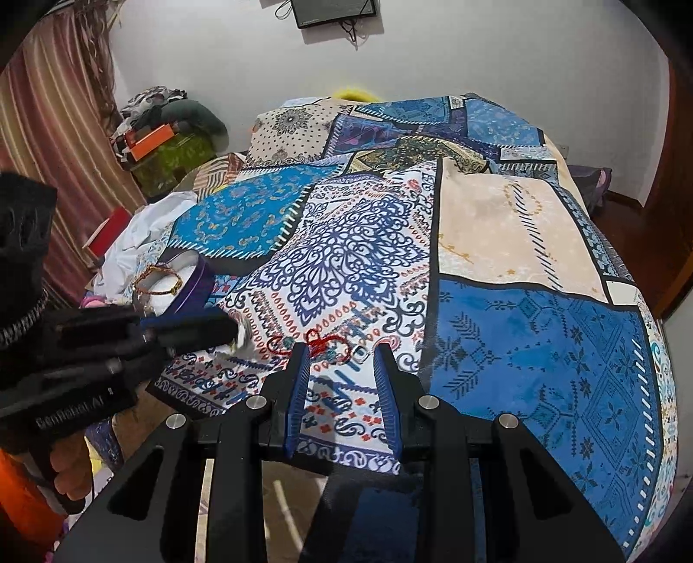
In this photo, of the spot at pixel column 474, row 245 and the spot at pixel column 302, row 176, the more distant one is the spot at pixel column 302, row 176.
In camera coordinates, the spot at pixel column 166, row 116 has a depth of 43.2 inches.
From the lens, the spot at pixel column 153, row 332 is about 3.9 inches away.
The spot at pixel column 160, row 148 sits 45.0 inches from the camera.
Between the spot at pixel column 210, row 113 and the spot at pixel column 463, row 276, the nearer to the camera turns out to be the spot at pixel column 463, row 276.
